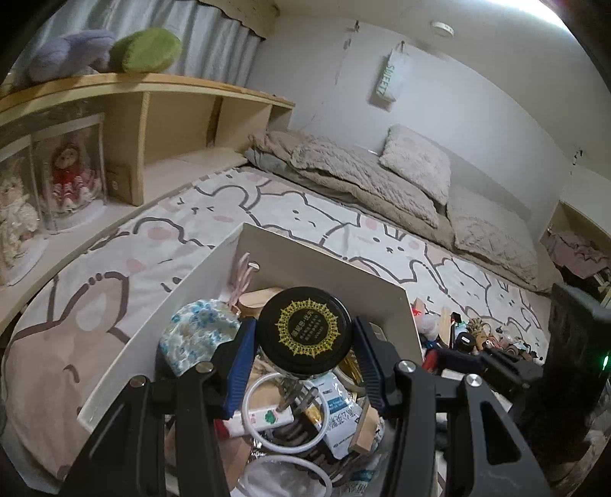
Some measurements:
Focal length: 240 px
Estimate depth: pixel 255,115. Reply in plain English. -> In this image, the depth of pixel 255,115 is roughly 86.8 centimeters.
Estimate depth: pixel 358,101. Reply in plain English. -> In this image, the depth of pixel 358,101 is roughly 103.1 centimeters.
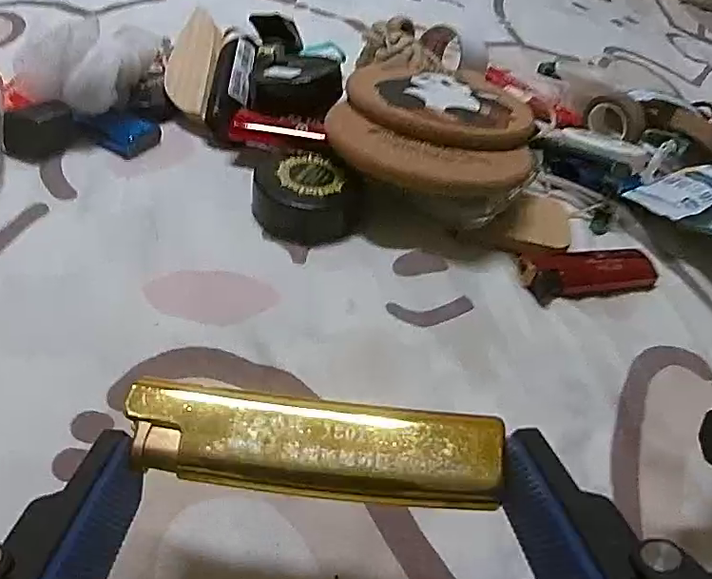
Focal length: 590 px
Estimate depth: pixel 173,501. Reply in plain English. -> In this image, the depth of pixel 173,501 is roughly 15.1 centimeters.
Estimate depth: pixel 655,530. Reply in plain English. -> In this image, the depth of pixel 655,530 is roughly 16.7 centimeters.
